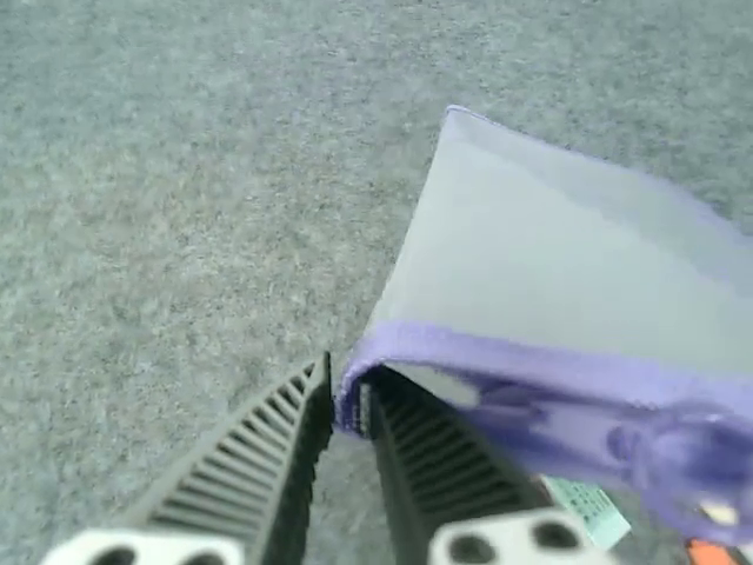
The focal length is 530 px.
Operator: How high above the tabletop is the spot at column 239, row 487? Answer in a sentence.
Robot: Its height is 13 cm.
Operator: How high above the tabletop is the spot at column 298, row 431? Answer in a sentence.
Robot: Its height is 12 cm.
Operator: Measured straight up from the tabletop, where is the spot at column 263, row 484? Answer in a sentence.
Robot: It's 13 cm up.
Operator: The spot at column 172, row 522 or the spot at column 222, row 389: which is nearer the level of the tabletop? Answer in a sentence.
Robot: It's the spot at column 222, row 389.
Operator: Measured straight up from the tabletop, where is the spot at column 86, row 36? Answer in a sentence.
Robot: It's 0 cm up.
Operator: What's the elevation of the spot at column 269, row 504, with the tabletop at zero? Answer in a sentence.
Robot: Its height is 13 cm.
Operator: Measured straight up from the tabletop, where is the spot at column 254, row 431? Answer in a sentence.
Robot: It's 12 cm up.
